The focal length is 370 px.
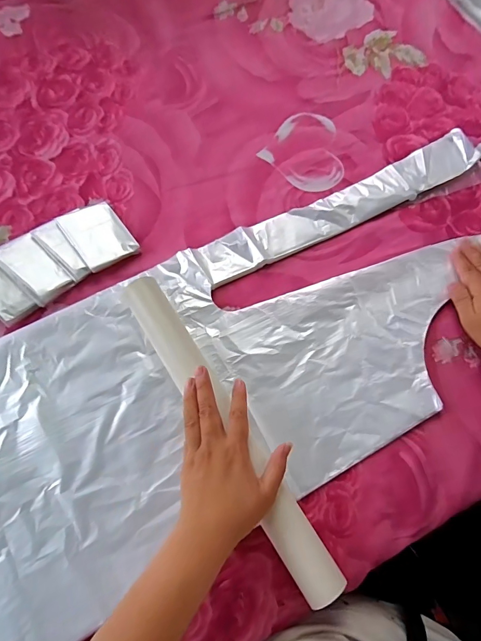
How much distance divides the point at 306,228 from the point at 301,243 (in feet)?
0.07

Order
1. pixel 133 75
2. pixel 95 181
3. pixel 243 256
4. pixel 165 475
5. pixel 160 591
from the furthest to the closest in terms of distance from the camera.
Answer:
pixel 133 75, pixel 95 181, pixel 243 256, pixel 165 475, pixel 160 591

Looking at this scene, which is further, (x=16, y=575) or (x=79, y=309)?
(x=79, y=309)

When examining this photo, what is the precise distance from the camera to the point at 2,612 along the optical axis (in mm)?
327

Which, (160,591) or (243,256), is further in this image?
(243,256)

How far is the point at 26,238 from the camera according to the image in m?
0.48

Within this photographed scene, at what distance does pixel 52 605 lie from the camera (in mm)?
325

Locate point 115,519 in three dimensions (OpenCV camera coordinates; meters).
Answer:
(-0.120, 0.195, 0.352)

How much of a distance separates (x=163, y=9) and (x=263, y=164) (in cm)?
31.4

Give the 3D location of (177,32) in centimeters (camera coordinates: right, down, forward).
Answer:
(-8.6, -42.1, 61.2)

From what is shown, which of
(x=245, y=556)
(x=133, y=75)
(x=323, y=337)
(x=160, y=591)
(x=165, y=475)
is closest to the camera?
(x=160, y=591)

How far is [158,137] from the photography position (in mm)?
543

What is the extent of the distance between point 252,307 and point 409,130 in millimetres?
348

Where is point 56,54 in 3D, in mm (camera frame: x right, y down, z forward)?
(-256, -372, 601)

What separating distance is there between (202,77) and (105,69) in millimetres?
140

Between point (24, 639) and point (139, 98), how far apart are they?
2.113 ft

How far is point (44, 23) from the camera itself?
621 mm

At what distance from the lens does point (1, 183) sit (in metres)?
0.52

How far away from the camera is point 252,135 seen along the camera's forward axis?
54.0 cm

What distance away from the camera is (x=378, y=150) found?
518 millimetres

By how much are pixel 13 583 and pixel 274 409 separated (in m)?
0.29

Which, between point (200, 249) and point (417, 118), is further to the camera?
point (417, 118)

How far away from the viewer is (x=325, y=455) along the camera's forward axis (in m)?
0.37
